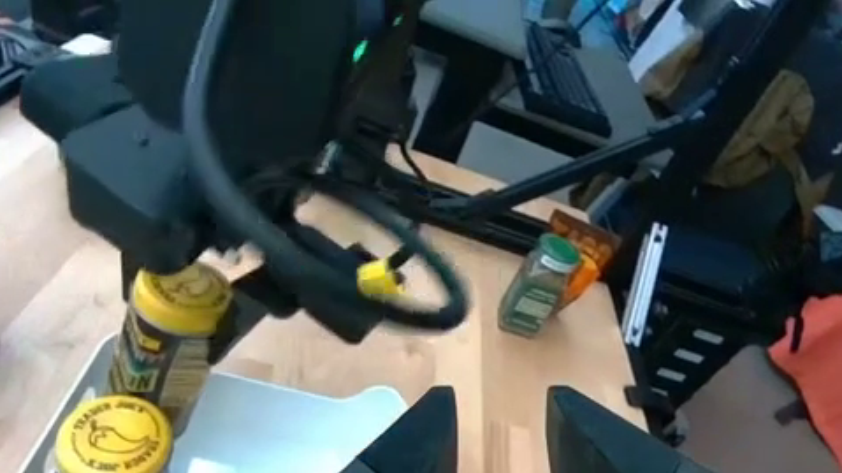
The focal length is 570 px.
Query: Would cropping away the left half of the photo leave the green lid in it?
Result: Yes
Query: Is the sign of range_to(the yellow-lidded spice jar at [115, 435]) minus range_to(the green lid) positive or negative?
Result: Negative
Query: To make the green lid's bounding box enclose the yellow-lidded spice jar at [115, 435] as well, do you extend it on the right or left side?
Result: Left
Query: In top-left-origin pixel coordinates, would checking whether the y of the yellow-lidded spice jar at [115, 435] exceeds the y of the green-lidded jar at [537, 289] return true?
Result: Yes
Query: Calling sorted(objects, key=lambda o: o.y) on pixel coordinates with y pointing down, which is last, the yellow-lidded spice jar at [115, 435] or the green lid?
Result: The yellow-lidded spice jar
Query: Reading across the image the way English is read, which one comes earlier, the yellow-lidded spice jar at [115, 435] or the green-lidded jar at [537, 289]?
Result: The yellow-lidded spice jar
